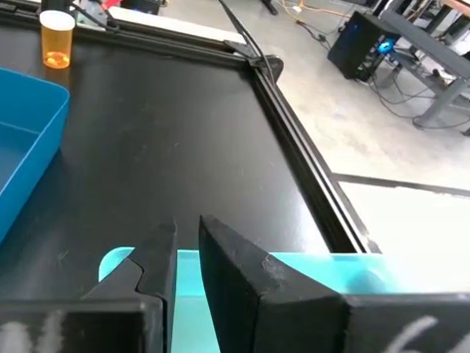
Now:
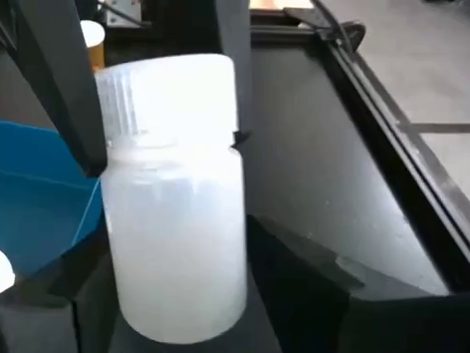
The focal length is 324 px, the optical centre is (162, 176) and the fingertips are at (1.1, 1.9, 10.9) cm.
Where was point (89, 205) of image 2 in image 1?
[50, 123]
